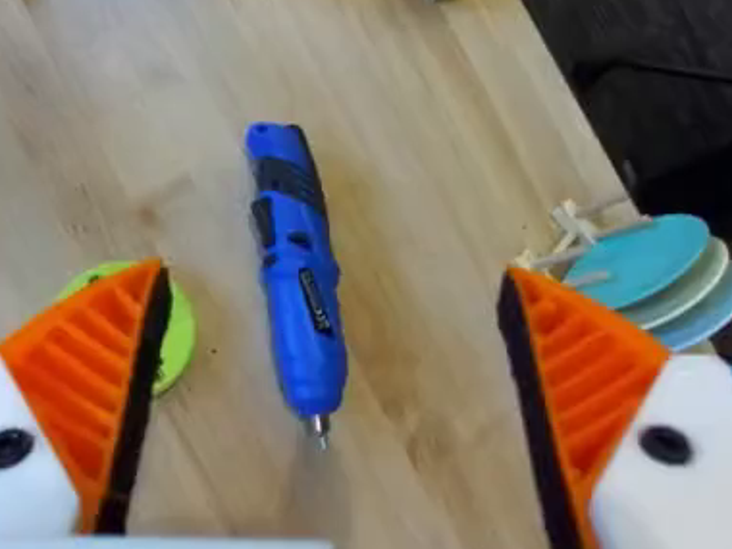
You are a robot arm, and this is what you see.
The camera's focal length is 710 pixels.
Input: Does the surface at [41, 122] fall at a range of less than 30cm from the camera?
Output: no
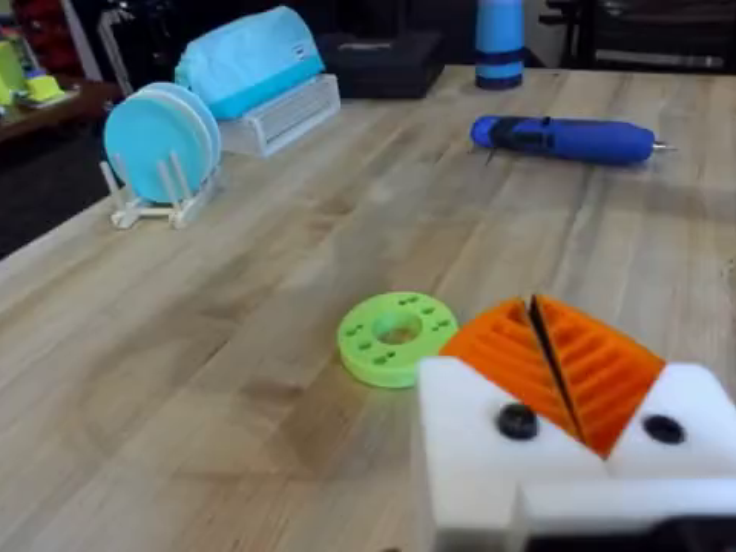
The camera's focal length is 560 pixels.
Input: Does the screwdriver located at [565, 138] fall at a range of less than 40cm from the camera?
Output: no
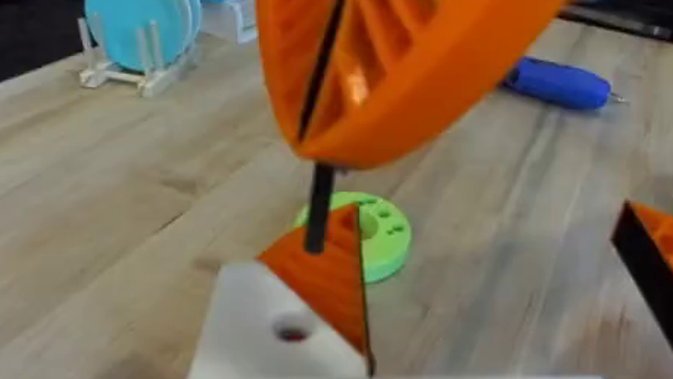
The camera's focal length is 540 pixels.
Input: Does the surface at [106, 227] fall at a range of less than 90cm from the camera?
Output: yes
